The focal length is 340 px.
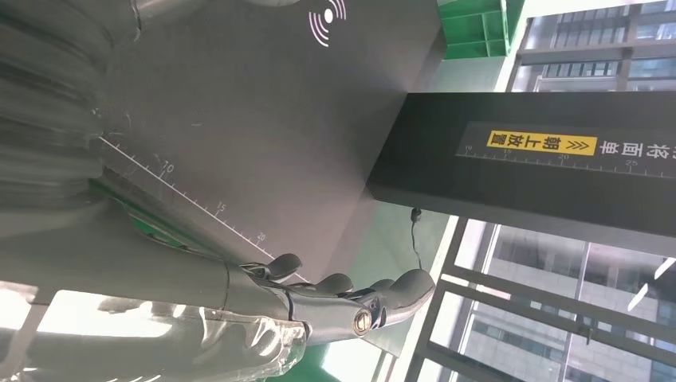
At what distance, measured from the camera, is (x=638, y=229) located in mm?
270

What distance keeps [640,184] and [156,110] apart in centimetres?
36.8

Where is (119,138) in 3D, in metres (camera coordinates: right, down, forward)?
(-0.125, -0.033, 0.195)

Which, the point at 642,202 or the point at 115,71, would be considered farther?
the point at 642,202

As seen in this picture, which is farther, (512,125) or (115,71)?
(512,125)

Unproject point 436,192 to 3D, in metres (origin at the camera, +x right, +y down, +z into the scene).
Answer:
(0.107, -0.003, 0.368)

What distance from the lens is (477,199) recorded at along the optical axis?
0.34 meters

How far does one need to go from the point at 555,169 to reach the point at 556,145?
0.085 feet

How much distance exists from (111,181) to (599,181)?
0.37 metres

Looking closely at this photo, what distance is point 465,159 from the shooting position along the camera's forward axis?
14.37 inches

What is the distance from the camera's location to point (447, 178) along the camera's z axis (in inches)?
14.50

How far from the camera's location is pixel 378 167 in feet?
1.37

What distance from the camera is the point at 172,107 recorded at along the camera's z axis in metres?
0.22

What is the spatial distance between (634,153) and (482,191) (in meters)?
0.12

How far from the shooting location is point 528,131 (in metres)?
0.34

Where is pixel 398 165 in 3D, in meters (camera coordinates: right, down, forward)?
(0.072, -0.035, 0.404)

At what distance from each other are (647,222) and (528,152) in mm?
108

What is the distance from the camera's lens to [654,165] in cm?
27.8

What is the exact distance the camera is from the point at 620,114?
0.31m

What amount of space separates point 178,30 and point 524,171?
0.31 m
